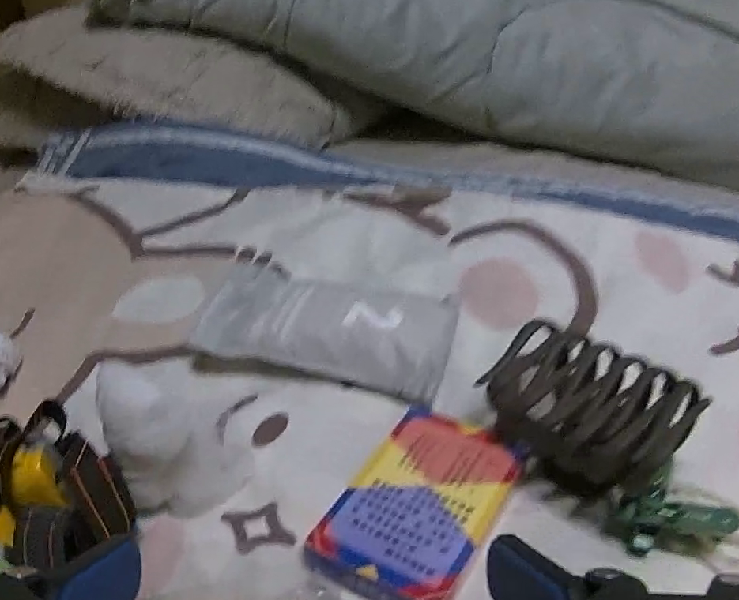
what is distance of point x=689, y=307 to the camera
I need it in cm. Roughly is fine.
The camera sees point x=689, y=307 at a depth of 29 centimeters.
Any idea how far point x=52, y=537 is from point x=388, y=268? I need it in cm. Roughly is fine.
Measured point to point, point x=52, y=537 and point x=388, y=268 are 24 centimeters apart.
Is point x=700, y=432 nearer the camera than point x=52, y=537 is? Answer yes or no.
no
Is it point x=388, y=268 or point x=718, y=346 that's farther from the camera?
Of point x=388, y=268 and point x=718, y=346, the one farther from the camera is point x=388, y=268.
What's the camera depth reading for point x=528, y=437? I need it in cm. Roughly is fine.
Measured from the camera, point x=528, y=437 is 23 centimeters away.
